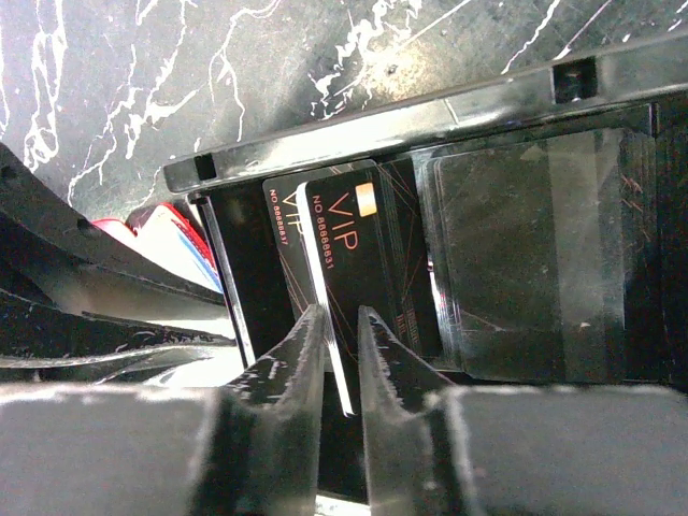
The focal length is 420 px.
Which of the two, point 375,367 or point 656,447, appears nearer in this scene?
point 656,447

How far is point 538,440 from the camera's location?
0.032 m

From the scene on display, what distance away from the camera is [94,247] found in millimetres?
156

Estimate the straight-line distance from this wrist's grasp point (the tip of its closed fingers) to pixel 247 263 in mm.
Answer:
44

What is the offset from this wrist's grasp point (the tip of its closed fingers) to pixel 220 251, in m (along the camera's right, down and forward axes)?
(-0.046, -0.024, 0.008)

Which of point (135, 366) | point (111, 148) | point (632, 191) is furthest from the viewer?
point (111, 148)

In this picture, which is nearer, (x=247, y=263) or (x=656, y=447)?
(x=656, y=447)

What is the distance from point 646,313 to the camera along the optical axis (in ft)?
0.423

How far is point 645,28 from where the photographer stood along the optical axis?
0.127m

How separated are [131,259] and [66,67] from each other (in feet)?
0.483

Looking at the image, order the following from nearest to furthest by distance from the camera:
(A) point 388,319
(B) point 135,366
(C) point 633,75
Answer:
(C) point 633,75
(A) point 388,319
(B) point 135,366

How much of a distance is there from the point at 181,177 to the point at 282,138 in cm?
3.6

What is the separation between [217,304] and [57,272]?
6.6 centimetres

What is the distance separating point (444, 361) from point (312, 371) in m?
0.091

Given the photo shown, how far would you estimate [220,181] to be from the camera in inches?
4.55

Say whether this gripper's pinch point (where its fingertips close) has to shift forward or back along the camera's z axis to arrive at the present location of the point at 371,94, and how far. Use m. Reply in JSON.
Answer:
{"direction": "forward", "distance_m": 0.019}

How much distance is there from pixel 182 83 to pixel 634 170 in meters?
0.195

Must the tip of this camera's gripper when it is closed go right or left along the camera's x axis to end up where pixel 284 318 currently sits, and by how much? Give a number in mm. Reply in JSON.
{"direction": "left", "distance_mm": 25}

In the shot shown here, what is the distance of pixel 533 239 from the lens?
0.138 metres

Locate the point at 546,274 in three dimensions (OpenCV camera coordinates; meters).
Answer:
(0.066, 0.004, 0.140)

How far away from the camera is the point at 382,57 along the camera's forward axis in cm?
16.2

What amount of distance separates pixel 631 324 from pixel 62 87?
0.303m

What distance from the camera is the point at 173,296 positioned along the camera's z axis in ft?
0.604

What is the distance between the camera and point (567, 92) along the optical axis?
0.262ft

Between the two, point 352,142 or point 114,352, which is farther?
point 114,352

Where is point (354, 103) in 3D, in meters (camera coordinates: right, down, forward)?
(0.002, -0.065, 0.172)

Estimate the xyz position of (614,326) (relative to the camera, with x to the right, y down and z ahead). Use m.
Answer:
(0.085, 0.020, 0.133)
